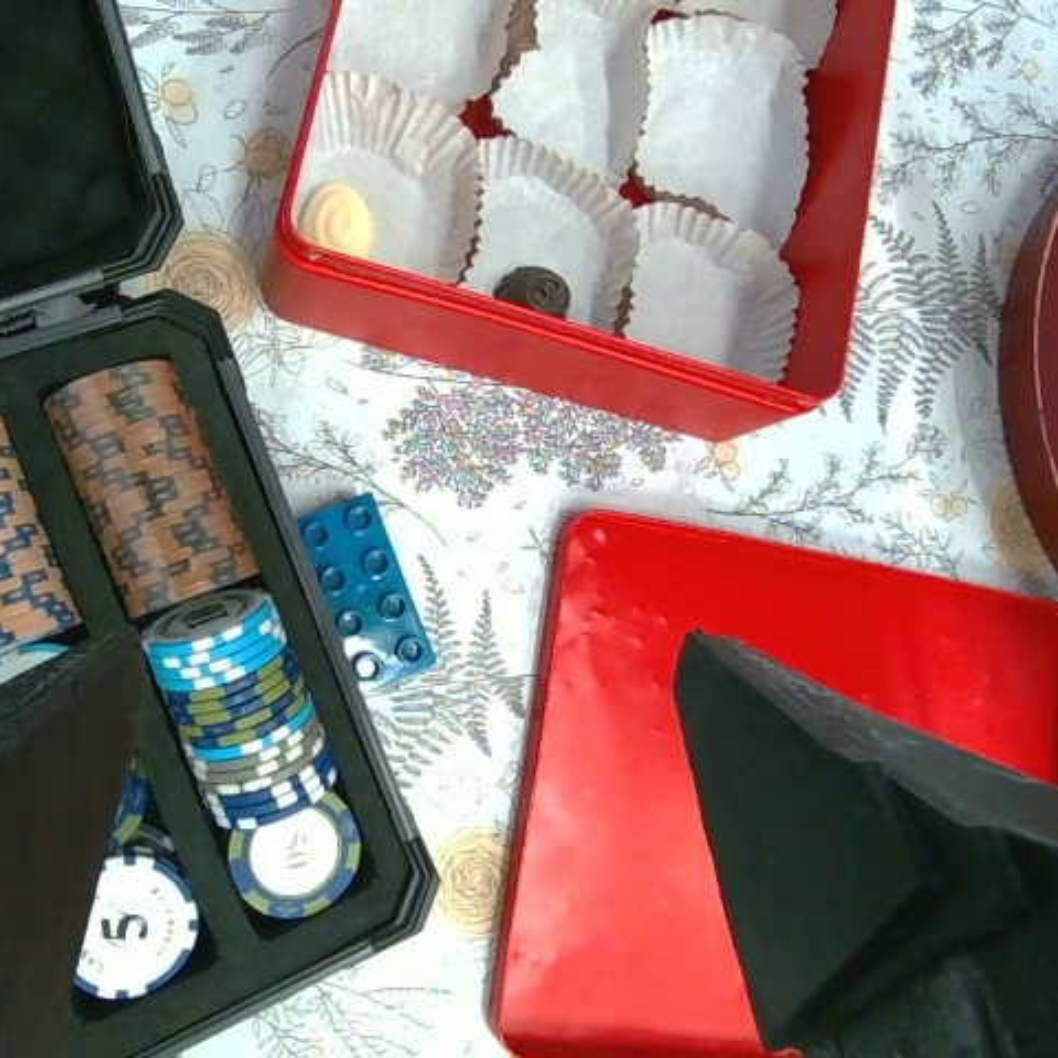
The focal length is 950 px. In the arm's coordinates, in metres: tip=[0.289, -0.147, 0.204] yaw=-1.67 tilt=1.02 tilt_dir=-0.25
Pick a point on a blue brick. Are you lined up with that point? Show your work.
Blue brick: pixel (369, 583)
Spot straight below the gripper: (300, 659)
Error right in the image ≈ 0.027 m
Error up in the image ≈ 0.026 m
Image right, in the arm's axes = (cos(yaw), sin(yaw)) = (cos(-1.67), sin(-1.67)) = (-0.099, -0.995)
Image up, in the arm's axes = (-sin(yaw), cos(yaw)) = (0.995, -0.099)
Move = error right * image right + error up * image up = 0.027 * (-0.099, -0.995) + 0.026 * (0.995, -0.099) = (0.023, -0.029) m
New position = tip + move = (0.289, -0.147) + (0.023, -0.029) = (0.312, -0.176) m
Length of the move = sqrt(0.023^2 + (-0.029)^2) = 0.037 m
Lined up (within 0.02 m)? 0.037 >= 0.02, so no
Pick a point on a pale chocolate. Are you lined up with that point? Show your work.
Pale chocolate: pixel (338, 217)
Spot straight below the gripper: (300, 659)
Error right in the image ≈ 0.014 m
Error up in the image ≈ 0.155 m
Image right, in the arm's axes = (cos(yaw), sin(yaw)) = (cos(-1.67), sin(-1.67)) = (-0.099, -0.995)
Image up, in the arm's axes = (-sin(yaw), cos(yaw)) = (0.995, -0.099)
Move = error right * image right + error up * image up = 0.014 * (-0.099, -0.995) + 0.155 * (0.995, -0.099) = (0.153, -0.029) m
New position = tip + move = (0.289, -0.147) + (0.153, -0.029) = (0.442, -0.176) m
Length of the move = sqrt(0.153^2 + (-0.029)^2) = 0.156 m
Lined up (within 0.02 m)? 0.156 >= 0.02, so no
